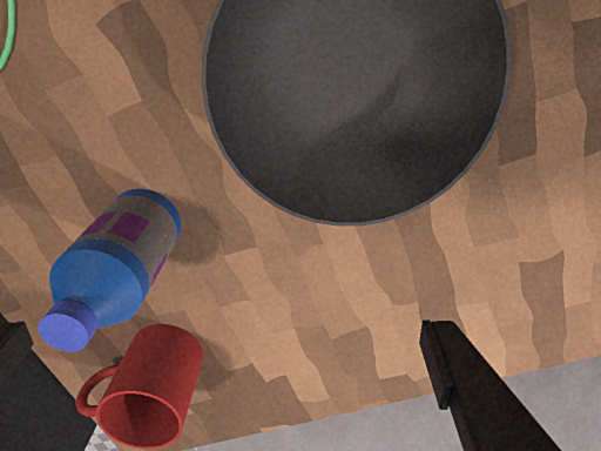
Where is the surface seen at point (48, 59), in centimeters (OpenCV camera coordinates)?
(-19.2, -12.7, 33.4)

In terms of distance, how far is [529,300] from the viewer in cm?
42.6

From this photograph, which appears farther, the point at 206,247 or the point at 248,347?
the point at 248,347

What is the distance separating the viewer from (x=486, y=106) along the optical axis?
0.959 feet

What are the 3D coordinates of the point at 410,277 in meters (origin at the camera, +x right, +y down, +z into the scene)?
(0.105, 0.050, 0.418)

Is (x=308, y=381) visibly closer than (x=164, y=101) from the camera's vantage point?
No

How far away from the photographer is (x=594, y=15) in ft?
1.016

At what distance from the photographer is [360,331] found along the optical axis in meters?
0.451

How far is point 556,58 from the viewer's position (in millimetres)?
323

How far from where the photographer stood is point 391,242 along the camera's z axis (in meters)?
0.401

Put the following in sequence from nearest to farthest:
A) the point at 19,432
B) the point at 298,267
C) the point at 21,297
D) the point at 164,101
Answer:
the point at 164,101, the point at 298,267, the point at 21,297, the point at 19,432

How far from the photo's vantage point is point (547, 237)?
39.4 centimetres

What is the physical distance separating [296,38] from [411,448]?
552mm

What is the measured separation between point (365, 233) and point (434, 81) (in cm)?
14.1

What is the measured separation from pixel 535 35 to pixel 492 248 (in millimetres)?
179

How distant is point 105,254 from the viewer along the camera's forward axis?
11.49 inches

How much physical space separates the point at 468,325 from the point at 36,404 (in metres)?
0.553
